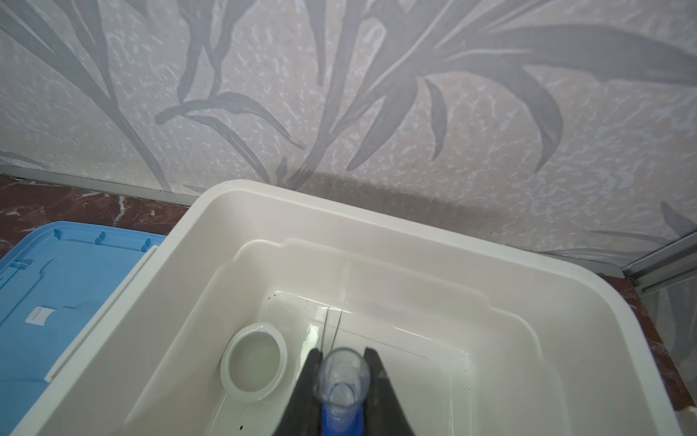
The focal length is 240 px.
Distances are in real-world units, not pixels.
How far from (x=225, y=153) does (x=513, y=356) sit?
0.426 metres

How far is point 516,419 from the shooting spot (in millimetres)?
212

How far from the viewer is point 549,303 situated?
0.196 m

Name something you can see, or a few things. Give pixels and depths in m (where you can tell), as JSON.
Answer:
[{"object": "small white bowl", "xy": [254, 363], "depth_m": 0.285}, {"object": "clear cylinder", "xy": [343, 375]}]

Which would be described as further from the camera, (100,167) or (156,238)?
(100,167)

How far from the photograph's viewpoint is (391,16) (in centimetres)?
21.9

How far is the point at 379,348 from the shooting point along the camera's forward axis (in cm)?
30.1

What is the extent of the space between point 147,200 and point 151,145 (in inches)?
4.16

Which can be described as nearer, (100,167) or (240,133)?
(240,133)

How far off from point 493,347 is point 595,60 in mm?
269

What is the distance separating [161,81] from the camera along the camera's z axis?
303 millimetres

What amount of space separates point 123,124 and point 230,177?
15.9 cm

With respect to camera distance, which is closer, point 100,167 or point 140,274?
point 140,274

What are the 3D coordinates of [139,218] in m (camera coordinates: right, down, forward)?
(-0.329, -0.002, 0.405)

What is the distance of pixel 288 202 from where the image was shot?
21.0 centimetres

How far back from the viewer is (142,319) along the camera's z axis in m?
0.164

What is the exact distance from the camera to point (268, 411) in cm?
26.1

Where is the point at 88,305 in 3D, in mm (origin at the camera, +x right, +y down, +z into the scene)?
(-330, 105, 322)
